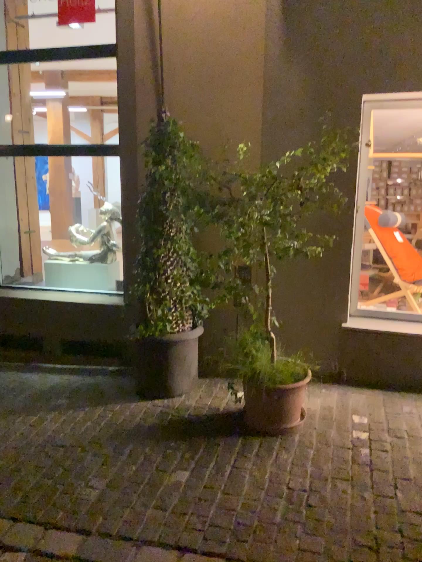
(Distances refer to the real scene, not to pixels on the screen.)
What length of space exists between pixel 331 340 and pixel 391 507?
1623 mm

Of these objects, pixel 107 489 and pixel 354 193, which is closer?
pixel 107 489

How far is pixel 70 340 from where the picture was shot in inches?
178

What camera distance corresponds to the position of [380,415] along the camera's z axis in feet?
10.6

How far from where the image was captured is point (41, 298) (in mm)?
4461

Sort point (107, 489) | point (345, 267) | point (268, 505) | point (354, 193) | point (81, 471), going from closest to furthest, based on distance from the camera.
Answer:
point (268, 505)
point (107, 489)
point (81, 471)
point (354, 193)
point (345, 267)

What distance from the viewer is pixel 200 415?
10.3 ft

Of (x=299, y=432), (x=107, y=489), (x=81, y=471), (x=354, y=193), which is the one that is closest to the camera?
(x=107, y=489)

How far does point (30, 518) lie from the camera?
235cm

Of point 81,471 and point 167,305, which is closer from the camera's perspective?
point 81,471

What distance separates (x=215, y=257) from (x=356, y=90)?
166cm

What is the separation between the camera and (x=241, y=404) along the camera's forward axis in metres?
3.07

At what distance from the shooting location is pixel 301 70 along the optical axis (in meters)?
3.56

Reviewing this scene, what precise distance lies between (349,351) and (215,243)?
1.45m

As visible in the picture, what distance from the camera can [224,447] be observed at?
2908 mm

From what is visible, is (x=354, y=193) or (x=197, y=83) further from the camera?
(x=197, y=83)

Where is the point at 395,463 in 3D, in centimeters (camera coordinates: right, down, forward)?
(107, 109, 270)

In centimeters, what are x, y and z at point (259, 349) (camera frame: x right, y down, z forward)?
(31, 47, 297)

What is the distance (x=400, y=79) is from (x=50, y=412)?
11.5 feet

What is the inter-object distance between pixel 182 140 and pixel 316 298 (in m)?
1.65

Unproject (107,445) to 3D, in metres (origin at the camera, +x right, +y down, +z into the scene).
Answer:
(-0.65, 1.08, 2.95)

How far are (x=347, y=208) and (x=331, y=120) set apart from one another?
2.24 feet

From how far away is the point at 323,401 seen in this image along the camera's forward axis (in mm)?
3400
